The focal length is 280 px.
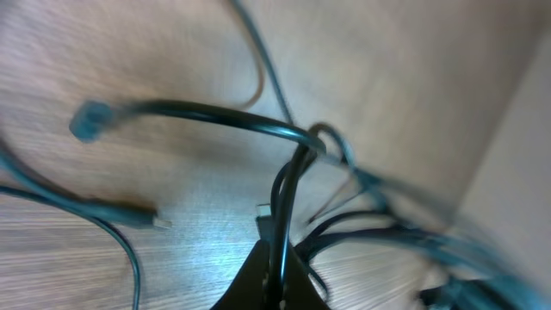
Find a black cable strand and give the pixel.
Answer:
(280, 207)

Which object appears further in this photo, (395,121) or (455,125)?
(455,125)

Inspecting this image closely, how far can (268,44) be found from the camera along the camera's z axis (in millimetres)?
185

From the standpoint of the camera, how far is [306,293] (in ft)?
0.197

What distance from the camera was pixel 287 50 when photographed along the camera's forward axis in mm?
196

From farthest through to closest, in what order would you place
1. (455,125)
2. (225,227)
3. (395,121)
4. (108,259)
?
(455,125)
(395,121)
(225,227)
(108,259)

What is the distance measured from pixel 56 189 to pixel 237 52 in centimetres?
12.3

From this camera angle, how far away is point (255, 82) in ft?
0.620

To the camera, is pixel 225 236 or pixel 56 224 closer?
pixel 56 224

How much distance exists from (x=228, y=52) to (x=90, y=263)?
0.487ft

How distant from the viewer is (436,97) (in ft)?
1.240

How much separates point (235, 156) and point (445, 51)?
0.314 metres

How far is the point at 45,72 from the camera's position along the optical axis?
12.0 cm

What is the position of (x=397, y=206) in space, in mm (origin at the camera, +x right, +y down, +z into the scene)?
(185, 77, 424)

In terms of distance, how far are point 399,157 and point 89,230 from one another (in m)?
0.344

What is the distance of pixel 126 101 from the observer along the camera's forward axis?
0.471ft

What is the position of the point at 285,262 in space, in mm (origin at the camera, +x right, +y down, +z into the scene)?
(2, 29, 75)

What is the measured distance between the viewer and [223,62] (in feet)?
0.557
